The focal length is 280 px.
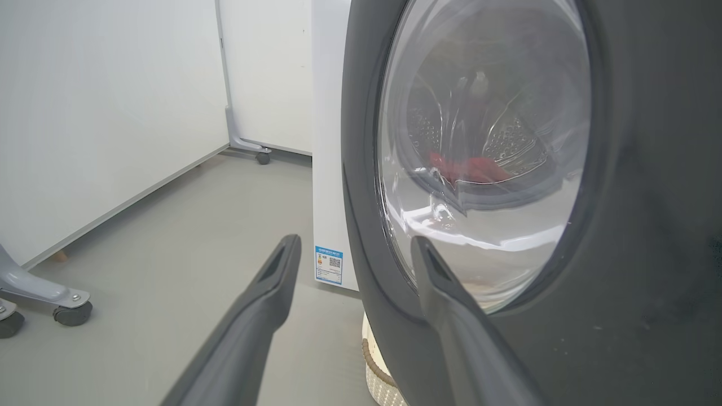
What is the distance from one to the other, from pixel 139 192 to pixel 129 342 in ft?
1.632

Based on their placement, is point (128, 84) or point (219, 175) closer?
point (128, 84)

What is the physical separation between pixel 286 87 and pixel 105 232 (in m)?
0.716

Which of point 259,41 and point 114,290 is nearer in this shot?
point 114,290

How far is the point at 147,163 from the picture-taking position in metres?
0.828

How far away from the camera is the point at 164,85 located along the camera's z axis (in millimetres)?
813

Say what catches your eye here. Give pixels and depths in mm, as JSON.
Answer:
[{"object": "blue label", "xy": [329, 265], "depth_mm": 600}]

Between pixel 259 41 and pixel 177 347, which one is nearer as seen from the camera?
pixel 177 347

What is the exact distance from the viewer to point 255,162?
46.27 inches

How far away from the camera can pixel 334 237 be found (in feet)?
1.831

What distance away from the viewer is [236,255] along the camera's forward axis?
0.724m

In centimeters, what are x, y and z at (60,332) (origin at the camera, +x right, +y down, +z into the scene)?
(-58.5, 26.1, 49.8)

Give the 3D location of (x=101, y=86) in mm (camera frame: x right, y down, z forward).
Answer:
(-638, -274, 644)

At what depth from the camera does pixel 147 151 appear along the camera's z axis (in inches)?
32.17

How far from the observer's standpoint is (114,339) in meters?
0.503

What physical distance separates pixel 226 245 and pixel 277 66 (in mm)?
637

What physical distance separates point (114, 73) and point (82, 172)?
26.0 cm

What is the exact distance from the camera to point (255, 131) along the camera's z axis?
1148 mm
